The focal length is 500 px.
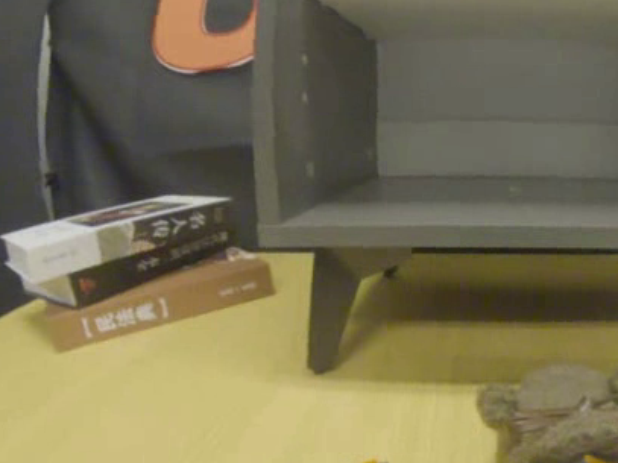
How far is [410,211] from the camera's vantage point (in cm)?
32.9

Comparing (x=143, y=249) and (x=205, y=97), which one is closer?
(x=143, y=249)

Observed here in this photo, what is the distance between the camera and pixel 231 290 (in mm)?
547

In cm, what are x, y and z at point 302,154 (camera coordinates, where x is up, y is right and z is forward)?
(6.4, -0.7, 36.0)

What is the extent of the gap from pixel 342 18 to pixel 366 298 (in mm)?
321

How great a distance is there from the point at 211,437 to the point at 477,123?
427 mm

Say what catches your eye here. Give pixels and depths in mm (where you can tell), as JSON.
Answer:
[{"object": "shoe cabinet", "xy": [520, 29], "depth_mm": 403}, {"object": "wooden table", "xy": [94, 436], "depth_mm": 301}, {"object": "brown shoe", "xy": [573, 436]}]

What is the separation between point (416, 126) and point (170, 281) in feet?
1.081

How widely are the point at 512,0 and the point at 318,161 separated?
0.672ft

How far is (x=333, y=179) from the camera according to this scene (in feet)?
1.365

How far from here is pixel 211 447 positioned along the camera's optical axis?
0.281m

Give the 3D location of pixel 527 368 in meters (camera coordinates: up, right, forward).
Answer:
(-0.118, 0.160, 0.332)

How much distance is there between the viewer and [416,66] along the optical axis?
0.508 meters

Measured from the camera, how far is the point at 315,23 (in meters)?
0.357

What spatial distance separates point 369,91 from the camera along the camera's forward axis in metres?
0.504

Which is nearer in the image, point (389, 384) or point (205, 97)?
point (389, 384)

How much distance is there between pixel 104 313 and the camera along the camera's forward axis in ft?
1.611

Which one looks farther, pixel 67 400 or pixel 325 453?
pixel 67 400
